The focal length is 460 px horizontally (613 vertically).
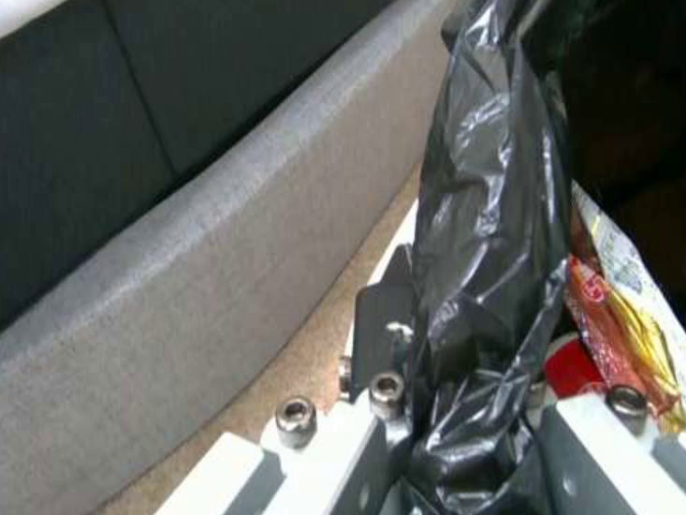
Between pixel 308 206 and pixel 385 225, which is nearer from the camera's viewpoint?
pixel 308 206

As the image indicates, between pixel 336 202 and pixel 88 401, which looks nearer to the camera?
pixel 88 401

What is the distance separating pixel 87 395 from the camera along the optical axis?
1.201 feet

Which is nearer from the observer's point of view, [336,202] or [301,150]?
[301,150]

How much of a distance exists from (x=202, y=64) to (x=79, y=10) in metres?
0.09

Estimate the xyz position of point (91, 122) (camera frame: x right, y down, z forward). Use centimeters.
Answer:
(-16.8, -6.8, 31.2)

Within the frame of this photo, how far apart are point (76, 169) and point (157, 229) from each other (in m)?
0.06

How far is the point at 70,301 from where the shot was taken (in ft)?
1.10

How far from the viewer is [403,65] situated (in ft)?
1.65

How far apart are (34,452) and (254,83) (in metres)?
0.28

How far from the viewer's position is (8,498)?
0.38 metres

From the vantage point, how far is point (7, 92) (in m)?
0.27

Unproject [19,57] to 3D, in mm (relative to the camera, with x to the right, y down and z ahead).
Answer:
(-186, -87, 270)

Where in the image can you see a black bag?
(488, 231)

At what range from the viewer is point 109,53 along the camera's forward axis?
0.31 m

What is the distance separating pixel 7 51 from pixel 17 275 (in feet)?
0.37

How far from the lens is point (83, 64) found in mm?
296

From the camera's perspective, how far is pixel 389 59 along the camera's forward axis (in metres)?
0.48
